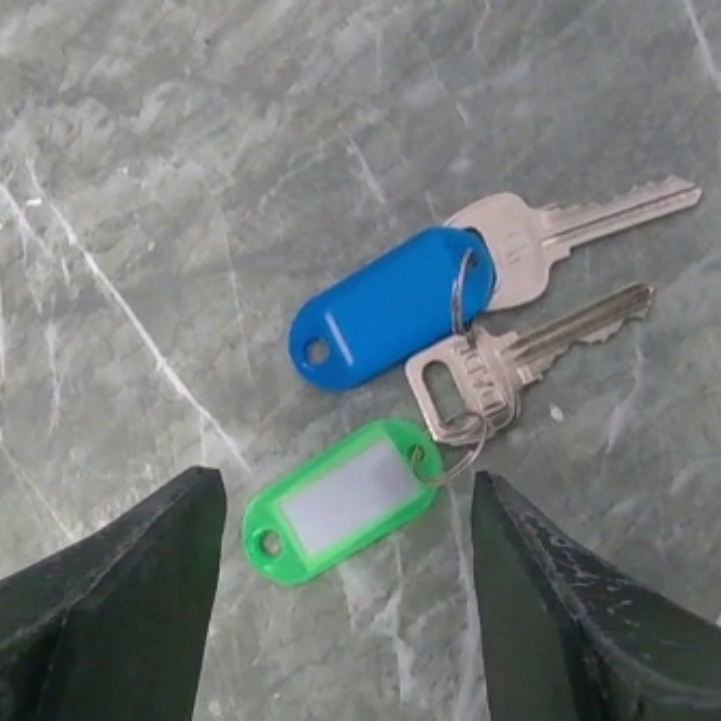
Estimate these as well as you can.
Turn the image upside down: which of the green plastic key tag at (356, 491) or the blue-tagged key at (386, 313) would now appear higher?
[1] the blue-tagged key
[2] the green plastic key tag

[2] the green plastic key tag

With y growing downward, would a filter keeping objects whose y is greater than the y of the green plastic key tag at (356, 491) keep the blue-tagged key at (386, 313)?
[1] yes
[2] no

[2] no

